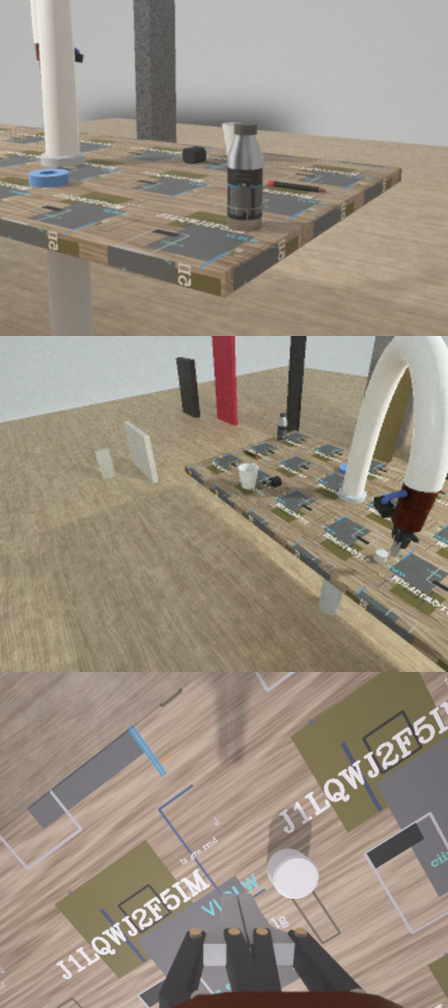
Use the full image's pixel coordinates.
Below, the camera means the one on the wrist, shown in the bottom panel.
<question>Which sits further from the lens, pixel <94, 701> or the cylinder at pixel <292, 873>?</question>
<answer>pixel <94, 701></answer>
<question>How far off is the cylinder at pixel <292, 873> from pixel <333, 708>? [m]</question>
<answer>0.113 metres</answer>
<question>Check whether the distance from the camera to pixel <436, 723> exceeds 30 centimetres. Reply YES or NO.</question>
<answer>NO</answer>
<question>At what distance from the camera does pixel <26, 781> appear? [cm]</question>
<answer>75.1 centimetres</answer>
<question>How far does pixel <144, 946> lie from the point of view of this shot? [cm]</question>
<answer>21.7 centimetres</answer>
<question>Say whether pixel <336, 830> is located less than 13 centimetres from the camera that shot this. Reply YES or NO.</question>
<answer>NO</answer>
